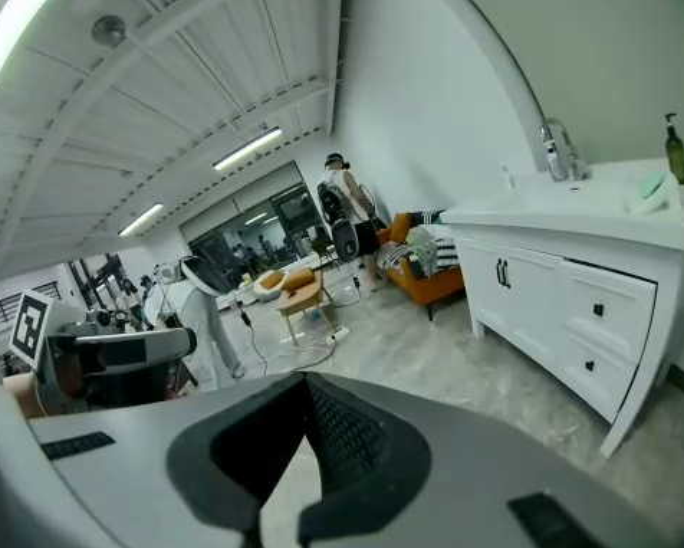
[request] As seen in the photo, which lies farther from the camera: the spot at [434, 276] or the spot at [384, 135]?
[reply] spot at [384, 135]
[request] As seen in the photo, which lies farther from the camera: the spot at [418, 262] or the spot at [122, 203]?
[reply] spot at [122, 203]
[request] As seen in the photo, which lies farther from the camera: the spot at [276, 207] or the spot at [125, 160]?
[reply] spot at [276, 207]
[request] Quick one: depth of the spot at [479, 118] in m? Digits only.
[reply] 1.00
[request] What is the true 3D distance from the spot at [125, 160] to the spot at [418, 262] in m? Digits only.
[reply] 3.46
